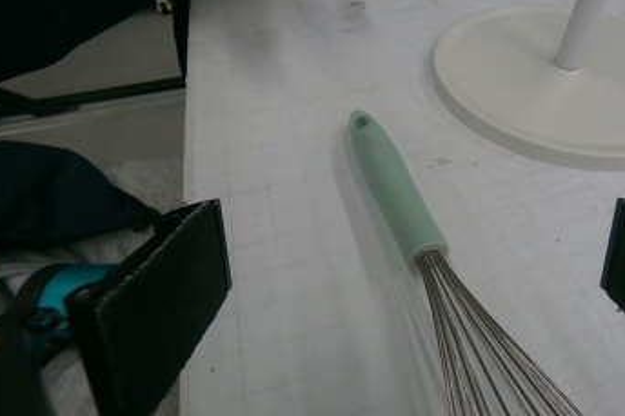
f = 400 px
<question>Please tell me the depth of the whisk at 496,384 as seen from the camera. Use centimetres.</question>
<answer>Approximately 16.7 cm</answer>
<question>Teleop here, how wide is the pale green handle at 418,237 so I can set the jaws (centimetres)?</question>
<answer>Approximately 2.2 cm</answer>
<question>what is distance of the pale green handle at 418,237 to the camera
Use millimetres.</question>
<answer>Approximately 185 mm</answer>
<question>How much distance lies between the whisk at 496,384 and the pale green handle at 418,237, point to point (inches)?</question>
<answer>Approximately 2.8 in</answer>
